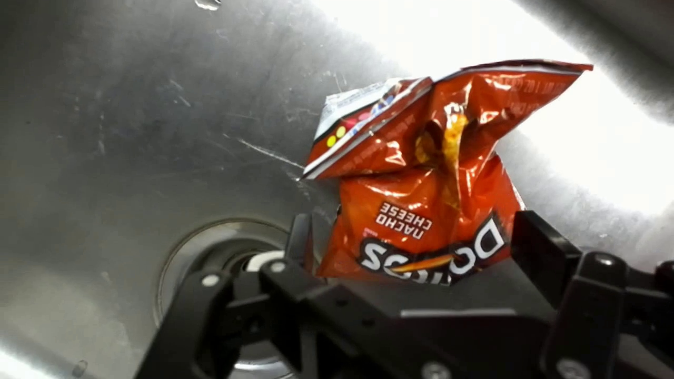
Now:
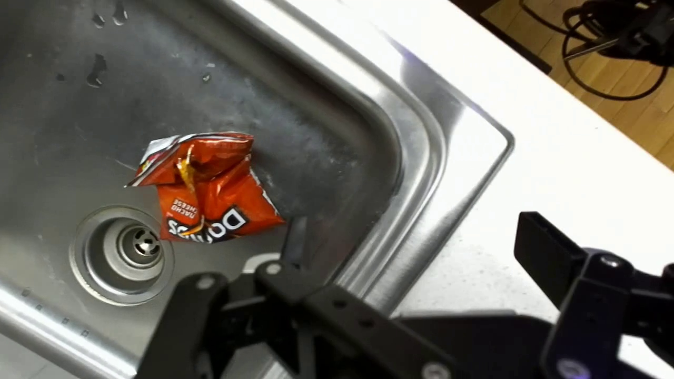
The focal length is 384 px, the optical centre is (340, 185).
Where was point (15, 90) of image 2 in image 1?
[67, 18]
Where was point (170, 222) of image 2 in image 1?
[370, 247]
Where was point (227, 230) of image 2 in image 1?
[477, 261]
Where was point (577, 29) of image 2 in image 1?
out of view
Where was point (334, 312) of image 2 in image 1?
on the gripper
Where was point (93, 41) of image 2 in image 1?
out of view
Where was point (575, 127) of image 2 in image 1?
out of view
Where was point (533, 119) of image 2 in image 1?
out of view
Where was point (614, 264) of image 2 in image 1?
on the gripper
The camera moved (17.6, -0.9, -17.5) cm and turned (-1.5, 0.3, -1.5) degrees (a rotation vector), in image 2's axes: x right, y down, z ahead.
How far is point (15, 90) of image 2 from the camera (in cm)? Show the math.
In image 1: (67, 18)
Lens distortion: small
With the camera's turn undone = (67, 18) rotated by (1.5, -0.3, 1.5) degrees = (65, -2)
Shift in y = -2 - 90 = -92 px
Pixels from centre = -2 - 185 = -187 px
Depth = (focal length * move down - pixels from centre * move ahead) / shift = (384 * (-0.9) - (-187) * (-17.5)) / (-92) = (-345.6 - 3272.5) / (-92) = -3618.1 / (-92) = 39.3 cm
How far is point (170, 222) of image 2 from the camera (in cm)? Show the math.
In image 1: (370, 247)
Lens distortion: small
With the camera's turn undone = (370, 247) rotated by (1.5, -0.3, 1.5) degrees = (366, 237)
Shift in x = 366 - 170 = 196 px
Pixels from centre = 366 - 340 = 26 px
Depth = (focal length * move right - pixels from centre * move ahead) / shift = (384 * 17.6 - 26 * (-17.5)) / 196 = (6758.4 - (-455)) / 196 = 7213.4 / 196 = 36.8 cm
